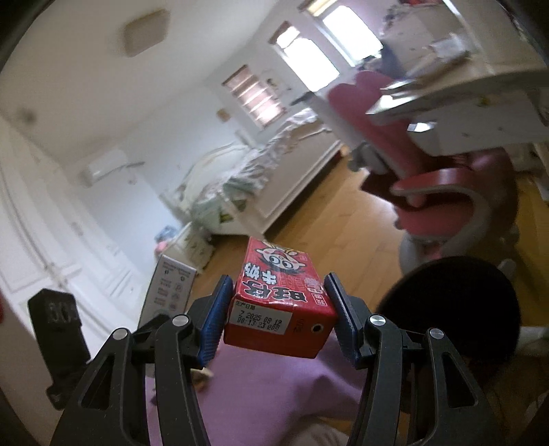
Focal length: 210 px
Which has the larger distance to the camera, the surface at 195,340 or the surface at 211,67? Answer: the surface at 211,67
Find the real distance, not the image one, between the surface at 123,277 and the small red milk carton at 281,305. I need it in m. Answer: 2.08 m
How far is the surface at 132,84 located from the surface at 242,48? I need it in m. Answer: 2.50 m
